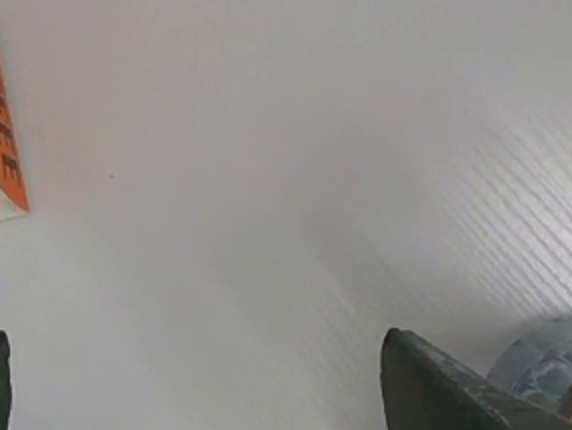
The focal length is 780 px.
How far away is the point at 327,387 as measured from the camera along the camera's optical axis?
1.190 feet

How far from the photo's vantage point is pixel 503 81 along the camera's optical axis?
37.9 centimetres

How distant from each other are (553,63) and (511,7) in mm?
33

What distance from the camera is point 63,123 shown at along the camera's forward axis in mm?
374

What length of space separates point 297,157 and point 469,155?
8.0 centimetres

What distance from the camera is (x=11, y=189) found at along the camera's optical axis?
34.4 cm

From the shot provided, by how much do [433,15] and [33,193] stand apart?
0.685 ft

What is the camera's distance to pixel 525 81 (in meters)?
0.379

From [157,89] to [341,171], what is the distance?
9.7cm

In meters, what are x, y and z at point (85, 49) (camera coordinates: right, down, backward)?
(-0.098, -0.081, -0.378)

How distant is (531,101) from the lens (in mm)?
378

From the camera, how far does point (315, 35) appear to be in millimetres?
380

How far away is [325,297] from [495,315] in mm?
78

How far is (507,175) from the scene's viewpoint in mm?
374

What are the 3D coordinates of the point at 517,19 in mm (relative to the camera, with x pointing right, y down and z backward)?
(107, -91, -382)

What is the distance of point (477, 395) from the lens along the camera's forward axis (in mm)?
110

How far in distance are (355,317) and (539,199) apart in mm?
100

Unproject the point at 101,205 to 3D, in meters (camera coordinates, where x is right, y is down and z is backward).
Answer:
(-0.089, -0.005, -0.370)
